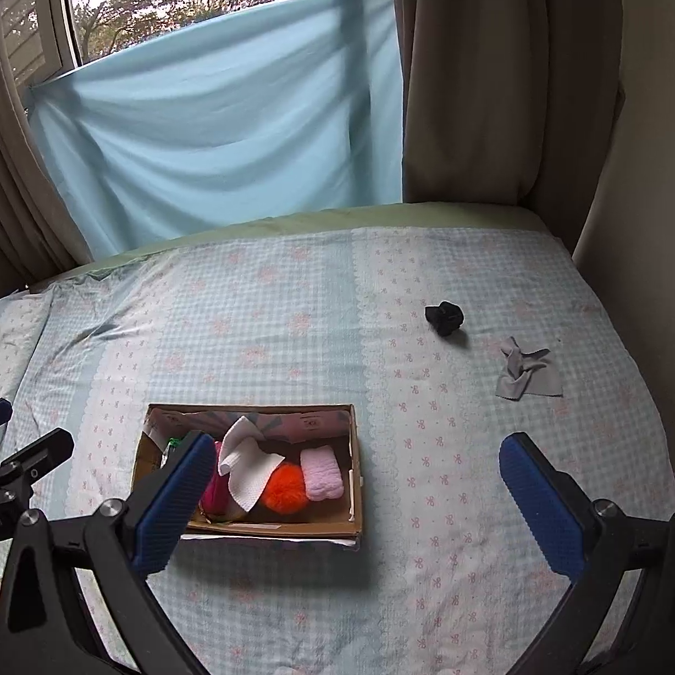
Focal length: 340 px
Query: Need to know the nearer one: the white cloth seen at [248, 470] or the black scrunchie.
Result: white cloth
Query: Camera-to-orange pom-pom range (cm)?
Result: 40.4
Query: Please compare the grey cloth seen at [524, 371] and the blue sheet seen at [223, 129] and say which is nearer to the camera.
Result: grey cloth
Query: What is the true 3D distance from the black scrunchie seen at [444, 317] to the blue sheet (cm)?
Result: 84.5
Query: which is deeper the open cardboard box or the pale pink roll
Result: pale pink roll
